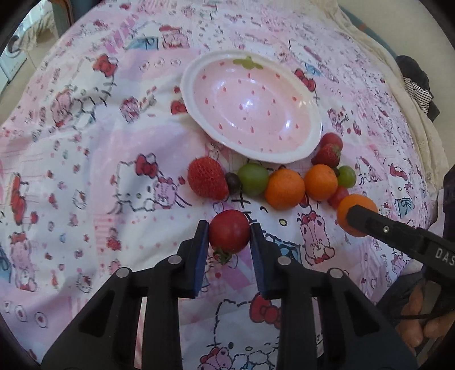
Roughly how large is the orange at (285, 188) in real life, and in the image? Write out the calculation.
True size: about 4.3 cm
Opposite edges: (279, 210), (291, 170)
Size in pixels = sqrt((291 - 279)^2 + (210 - 170)^2) = 42 px
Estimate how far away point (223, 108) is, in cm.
21.1
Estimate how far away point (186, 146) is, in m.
0.170
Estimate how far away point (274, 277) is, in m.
0.070
